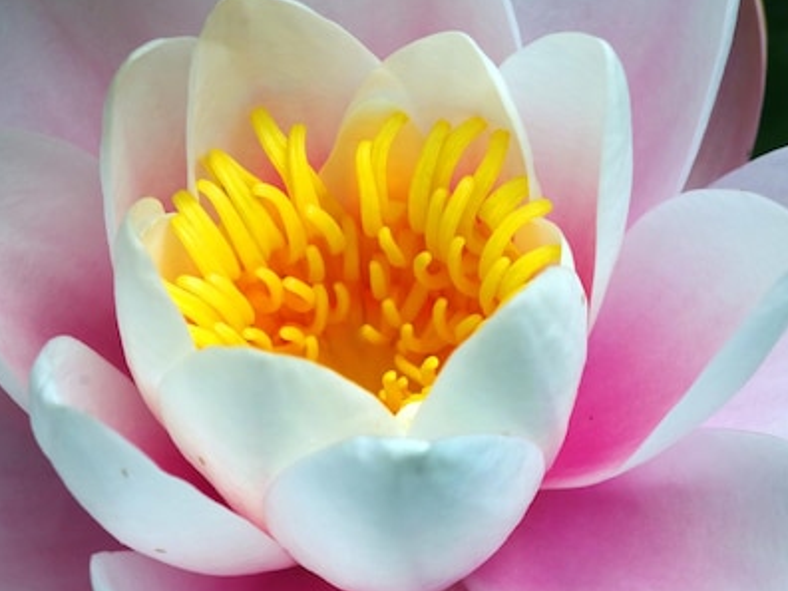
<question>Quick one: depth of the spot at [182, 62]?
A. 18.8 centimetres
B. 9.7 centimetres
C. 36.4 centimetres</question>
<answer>A.</answer>
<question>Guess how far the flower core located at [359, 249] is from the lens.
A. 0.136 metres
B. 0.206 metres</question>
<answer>B.</answer>
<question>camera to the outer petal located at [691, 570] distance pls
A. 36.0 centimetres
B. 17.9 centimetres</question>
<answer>B.</answer>
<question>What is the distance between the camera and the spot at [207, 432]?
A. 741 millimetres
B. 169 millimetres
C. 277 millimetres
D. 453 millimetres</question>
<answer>B.</answer>
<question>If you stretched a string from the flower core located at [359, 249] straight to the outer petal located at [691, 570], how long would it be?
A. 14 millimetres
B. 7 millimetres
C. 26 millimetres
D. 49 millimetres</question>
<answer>D.</answer>
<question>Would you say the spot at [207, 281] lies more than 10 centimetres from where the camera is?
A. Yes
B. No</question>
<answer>A.</answer>
